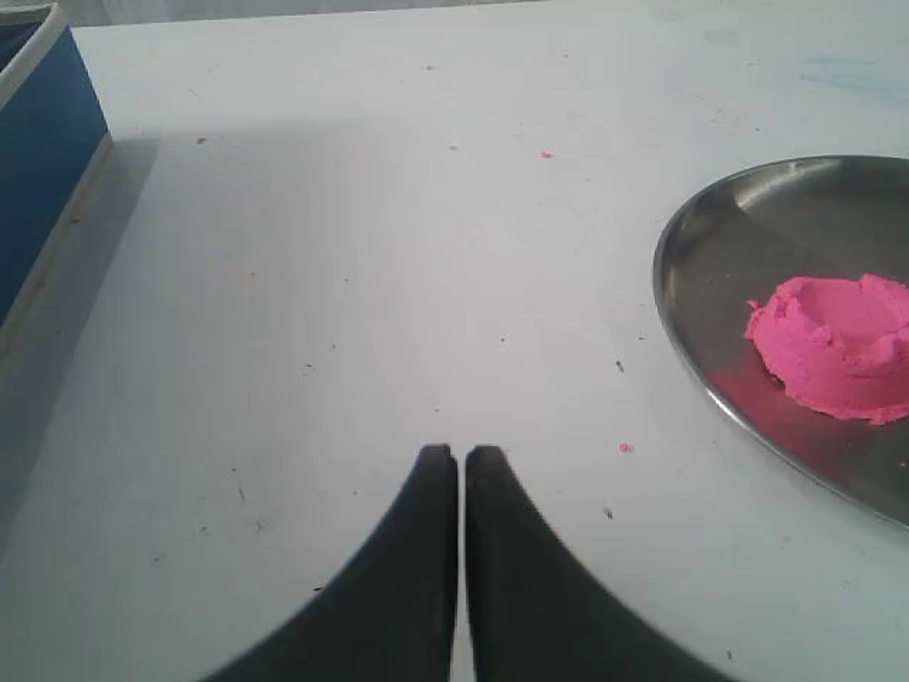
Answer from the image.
Quick one: gripper-relative move to the blue box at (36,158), all three components, in inches? Reply in plain English.

I'd say 9.1 inches to the left, 0.5 inches up and 11.5 inches forward.

Is the pink dough inside 4 inches of the manipulator's finger tips?

Nope.

Tell me which way, left or right, the TCP should go for the plate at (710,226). Reply in plain English.

Pretty sure it's right.

how much further does the gripper need to advance to be level with the plate
I need it in inches. Reply in plain English.

10.8 inches in the pointing direction.

